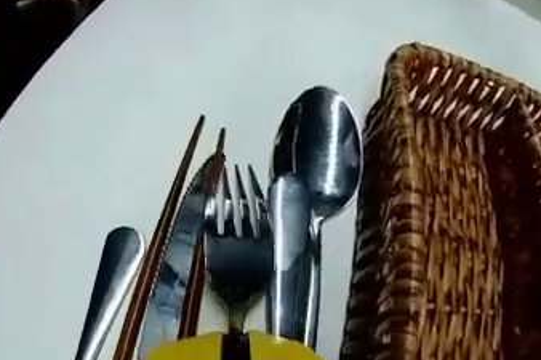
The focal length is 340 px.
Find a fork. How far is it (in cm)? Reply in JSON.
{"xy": [237, 237], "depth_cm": 13.8}
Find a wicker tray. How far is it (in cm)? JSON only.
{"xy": [472, 266], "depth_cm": 12.9}
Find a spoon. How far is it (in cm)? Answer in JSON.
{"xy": [316, 149], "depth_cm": 14.9}
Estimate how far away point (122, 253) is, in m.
0.142
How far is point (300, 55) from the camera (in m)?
0.210
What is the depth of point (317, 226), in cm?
14.5
